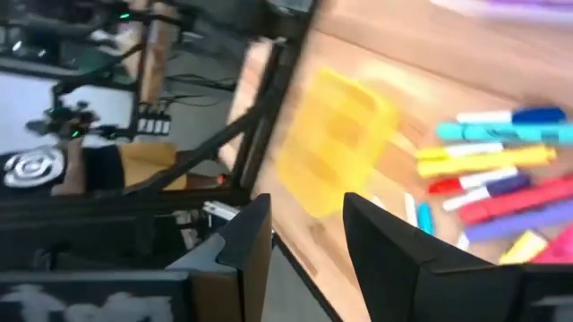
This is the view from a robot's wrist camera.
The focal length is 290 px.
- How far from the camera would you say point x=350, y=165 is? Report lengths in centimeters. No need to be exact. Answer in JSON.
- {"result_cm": 44}
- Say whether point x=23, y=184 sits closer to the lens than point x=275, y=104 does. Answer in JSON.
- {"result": false}
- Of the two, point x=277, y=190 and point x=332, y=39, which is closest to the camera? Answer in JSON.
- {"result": "point x=332, y=39"}
